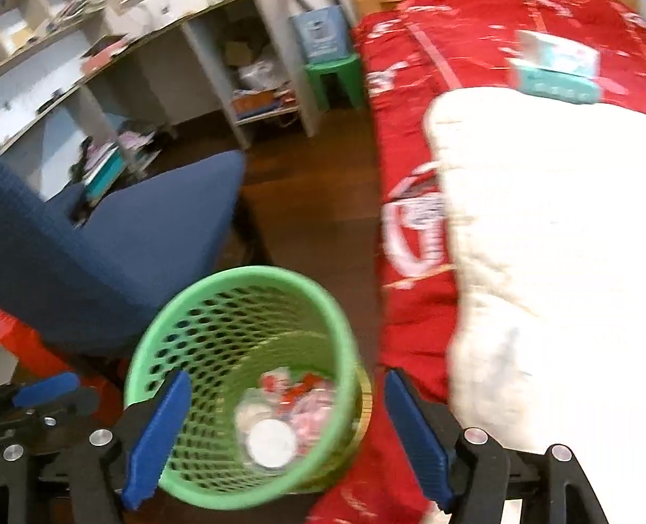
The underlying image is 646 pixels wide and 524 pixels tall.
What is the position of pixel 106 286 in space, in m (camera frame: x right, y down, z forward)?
(-0.237, 0.024, 0.304)

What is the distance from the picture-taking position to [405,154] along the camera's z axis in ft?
1.496

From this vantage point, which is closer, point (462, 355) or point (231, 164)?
point (462, 355)

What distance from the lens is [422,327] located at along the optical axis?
0.906ft

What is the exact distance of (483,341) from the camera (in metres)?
0.190

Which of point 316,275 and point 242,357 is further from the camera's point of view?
point 316,275

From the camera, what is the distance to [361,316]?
84.7cm

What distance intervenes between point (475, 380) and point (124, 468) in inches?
7.53

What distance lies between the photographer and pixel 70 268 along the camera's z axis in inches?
10.33

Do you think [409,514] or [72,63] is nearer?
[409,514]

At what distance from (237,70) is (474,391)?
1663mm

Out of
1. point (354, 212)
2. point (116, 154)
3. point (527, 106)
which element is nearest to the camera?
point (527, 106)

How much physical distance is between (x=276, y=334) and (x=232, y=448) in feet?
0.637

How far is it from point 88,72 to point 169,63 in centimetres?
52.1

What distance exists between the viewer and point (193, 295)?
381mm

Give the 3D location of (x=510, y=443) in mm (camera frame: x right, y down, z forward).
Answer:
(107, 96, 139)

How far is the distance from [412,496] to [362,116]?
1.602m

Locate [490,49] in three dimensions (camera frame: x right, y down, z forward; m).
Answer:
(0.373, -0.459, 0.529)

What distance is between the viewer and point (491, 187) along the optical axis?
25.8 cm

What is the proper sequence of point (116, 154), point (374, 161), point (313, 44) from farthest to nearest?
point (116, 154) > point (313, 44) > point (374, 161)

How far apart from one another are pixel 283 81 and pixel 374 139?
500mm

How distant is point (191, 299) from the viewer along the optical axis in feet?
1.253

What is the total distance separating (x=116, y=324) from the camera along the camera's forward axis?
36.8cm
